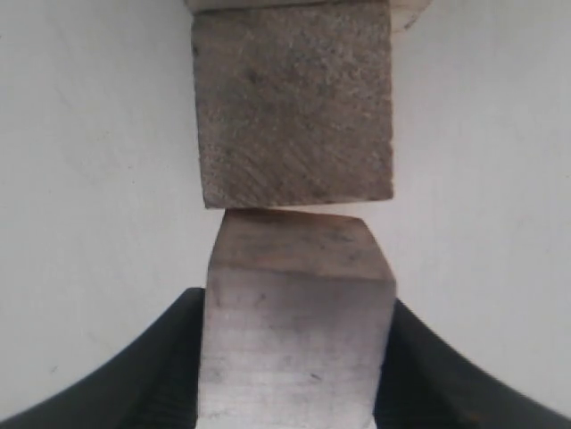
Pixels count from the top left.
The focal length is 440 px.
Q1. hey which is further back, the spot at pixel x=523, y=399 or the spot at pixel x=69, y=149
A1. The spot at pixel x=69, y=149.

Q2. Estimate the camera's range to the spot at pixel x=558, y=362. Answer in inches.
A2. Approx. 6.1 inches.

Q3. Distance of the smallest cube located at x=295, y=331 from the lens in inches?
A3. Approx. 3.5 inches.

